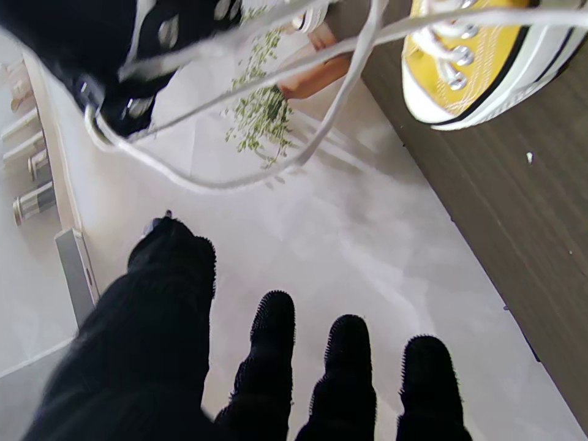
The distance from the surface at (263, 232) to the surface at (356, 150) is 6.9 inches.
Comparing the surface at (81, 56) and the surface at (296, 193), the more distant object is the surface at (296, 193).
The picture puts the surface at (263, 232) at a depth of 19.9 inches.
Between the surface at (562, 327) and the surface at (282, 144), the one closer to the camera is the surface at (562, 327).
